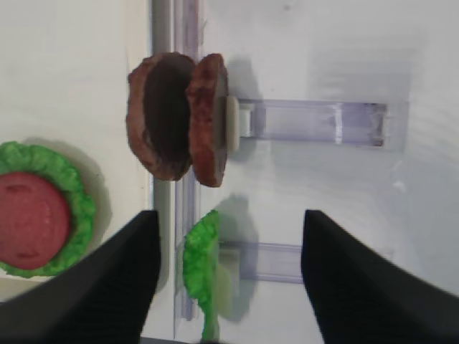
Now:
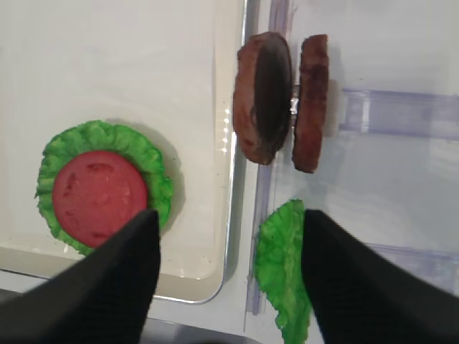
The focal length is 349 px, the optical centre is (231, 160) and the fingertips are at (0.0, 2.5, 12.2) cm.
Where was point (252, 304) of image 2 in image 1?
[185, 310]
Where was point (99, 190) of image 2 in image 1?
[19, 211]
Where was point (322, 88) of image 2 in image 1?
[206, 110]
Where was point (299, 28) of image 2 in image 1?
[210, 41]
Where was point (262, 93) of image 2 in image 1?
[156, 115]
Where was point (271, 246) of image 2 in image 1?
[197, 255]
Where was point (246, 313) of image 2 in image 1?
[179, 321]
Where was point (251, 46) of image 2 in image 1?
[140, 69]
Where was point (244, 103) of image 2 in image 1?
[136, 126]
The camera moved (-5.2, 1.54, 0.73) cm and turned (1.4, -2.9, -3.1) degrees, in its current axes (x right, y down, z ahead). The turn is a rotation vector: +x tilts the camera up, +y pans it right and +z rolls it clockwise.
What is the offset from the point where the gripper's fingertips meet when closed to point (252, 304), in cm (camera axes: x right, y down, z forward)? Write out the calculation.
In image 1: (185, 310)
Lens distortion: small
With the camera's turn undone = (185, 310) rotated by (-1.4, 2.9, 3.1) degrees = (194, 317)
Shift in x = 194 - 252 = -58 px
Pixels from centre = 194 - 231 = -37 px
Depth = (focal length * move right - pixels from centre * move ahead) / shift = (349 * (-5.2) - (-37) * 0.73) / (-58) = (-1814.8 - (-27.01)) / (-58) = -1787.79 / (-58) = 30.8 cm
Right of the camera ≈ 1.8 cm
Down from the camera ≈ 12.5 cm
From the fingertips = (right, down, depth) - fingertips = (1.8, 12.5, 30.8) - (0.0, 2.5, 12.2) = (1.8, 10.0, 18.6) cm
Is that point where the fingertips would close? no
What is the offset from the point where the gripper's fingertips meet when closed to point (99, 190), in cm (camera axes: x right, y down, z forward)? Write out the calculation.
In image 1: (19, 211)
Lens distortion: small
With the camera's turn undone = (19, 211) rotated by (-1.4, 2.9, 3.1) degrees = (39, 207)
Shift in x = 39 - 99 = -60 px
Pixels from centre = 39 - 231 = -192 px
Depth = (focal length * move right - pixels from centre * move ahead) / shift = (349 * (-5.2) - (-192) * 0.73) / (-60) = (-1814.8 - (-140.16)) / (-60) = -1674.64 / (-60) = 27.9 cm
Right of the camera = (x - centre x) * depth / focal length = (99 - 231) * 27.9 / 349 = -10.6 cm
Down from the camera = (y - centre y) * depth / focal length = (190 - 160) * 27.9 / 349 = 2.4 cm
From the fingertips = (right, down, depth) - fingertips = (-10.6, 2.4, 27.9) - (0.0, 2.5, 12.2) = (-10.6, -0.1, 15.7) cm
Is that point where the fingertips would close? no
